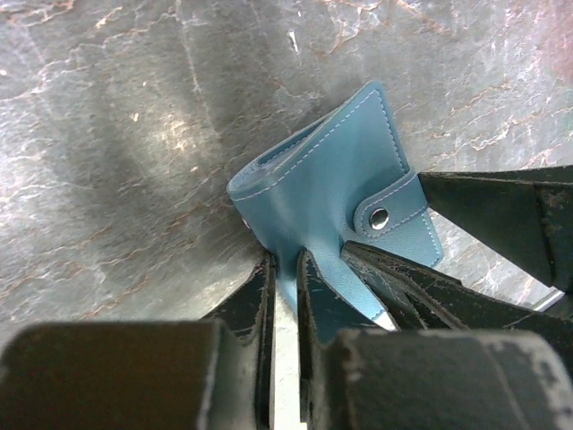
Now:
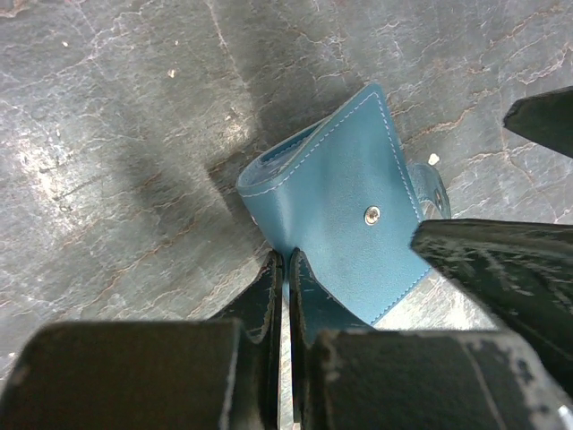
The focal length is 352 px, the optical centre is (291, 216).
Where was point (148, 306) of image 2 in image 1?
hidden
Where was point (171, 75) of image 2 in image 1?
[134, 119]
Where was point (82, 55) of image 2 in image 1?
[24, 87]
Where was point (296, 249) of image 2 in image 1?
moved
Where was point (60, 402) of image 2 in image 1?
on the gripper
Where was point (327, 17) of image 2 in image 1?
[308, 72]
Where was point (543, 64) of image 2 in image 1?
[492, 134]
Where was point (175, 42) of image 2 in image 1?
[143, 83]
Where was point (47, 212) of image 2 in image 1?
out of view
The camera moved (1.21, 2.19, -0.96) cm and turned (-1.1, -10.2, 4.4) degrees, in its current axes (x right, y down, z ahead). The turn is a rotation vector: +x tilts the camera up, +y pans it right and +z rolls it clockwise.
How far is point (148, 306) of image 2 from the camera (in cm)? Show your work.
Match in image 1: hidden, so can't triangulate
Depth ~ 14.9 cm
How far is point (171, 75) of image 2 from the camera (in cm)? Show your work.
Match in image 1: (134, 119)
Lens distortion: small
Without the rotation = (134, 119) rotated by (1.1, 10.2, -4.4) degrees = (197, 127)
Shift in y = 127 - 75 = 52 px
Pixels from centre = 127 - 216 = -89 px
Depth = (focal length * move down - pixels from centre * move ahead) / shift = (352 * 2.19 - (-89) * (-0.96)) / 52 = (770.88 - 85.44) / 52 = 685.44 / 52 = 13.2 cm
